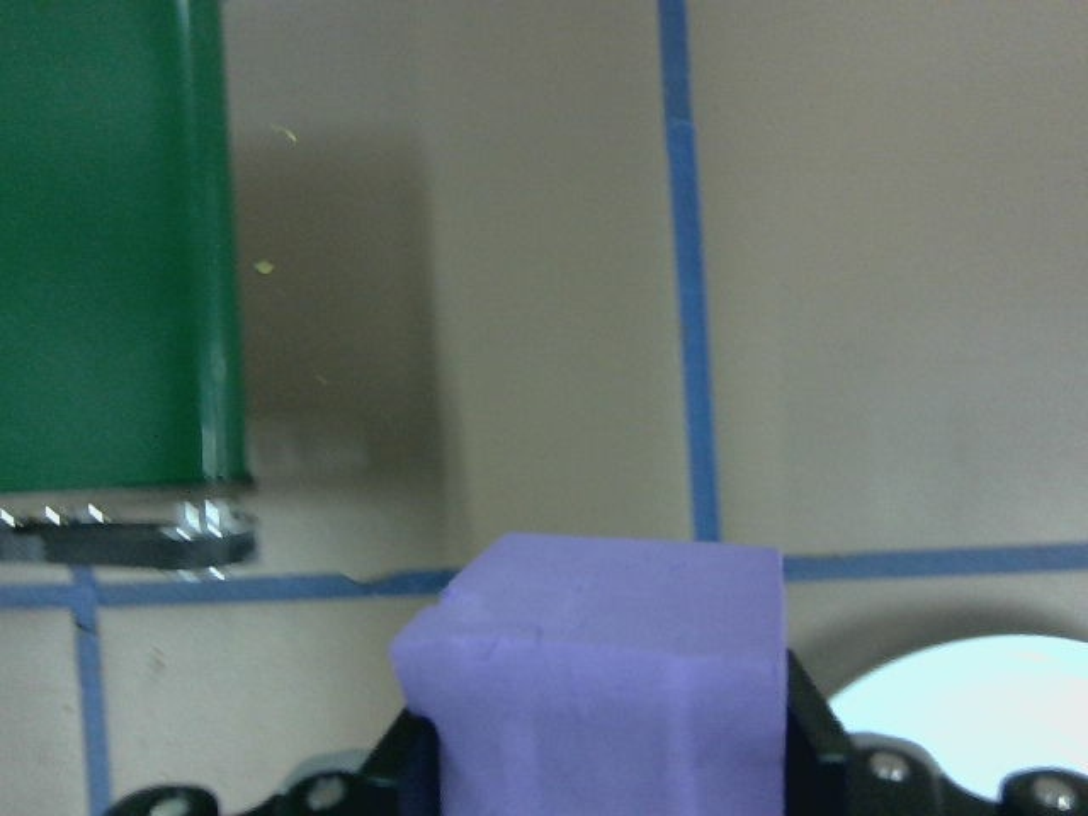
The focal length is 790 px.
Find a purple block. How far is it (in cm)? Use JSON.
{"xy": [590, 675], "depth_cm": 12.5}
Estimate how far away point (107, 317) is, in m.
0.227
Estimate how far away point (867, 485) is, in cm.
27.9
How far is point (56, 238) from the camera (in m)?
0.228
